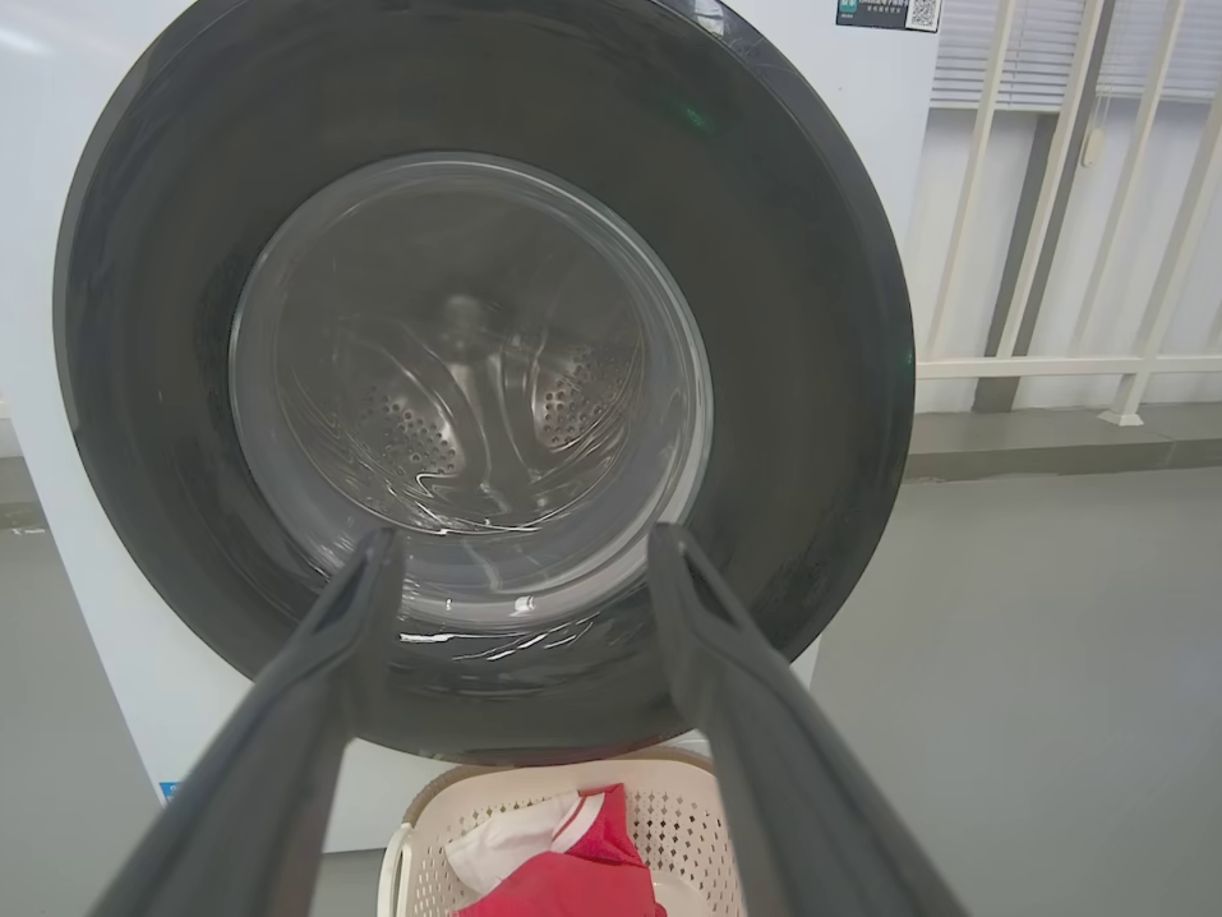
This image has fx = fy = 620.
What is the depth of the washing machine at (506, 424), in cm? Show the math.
True span ≈ 54.0 cm
Opposite edges: (14, 424), (908, 424)
Span in pixels = 908 - 14 = 894 px
Depth = focal length × true span / span in pixels = 620 × 54.0 / 894 = 37.4 cm
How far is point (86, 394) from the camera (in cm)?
36.1
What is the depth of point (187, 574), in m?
0.418
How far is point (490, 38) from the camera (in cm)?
29.9
